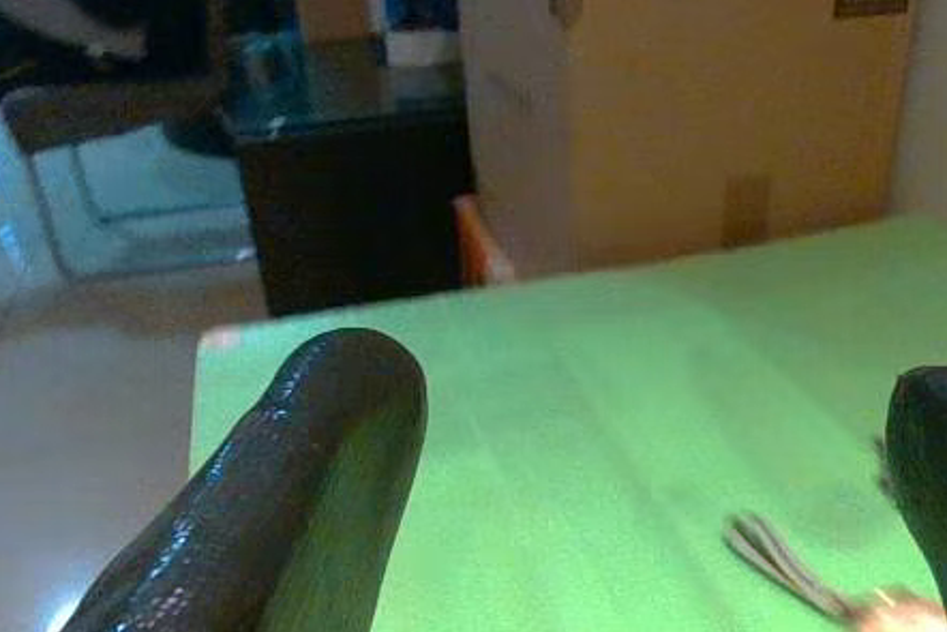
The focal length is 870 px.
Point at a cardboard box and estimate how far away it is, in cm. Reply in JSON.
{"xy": [733, 22], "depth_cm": 67.1}
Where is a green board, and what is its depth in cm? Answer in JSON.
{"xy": [622, 408], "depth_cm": 51.6}
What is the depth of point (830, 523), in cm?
42.4
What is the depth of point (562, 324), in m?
0.608
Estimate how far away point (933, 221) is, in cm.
77.5
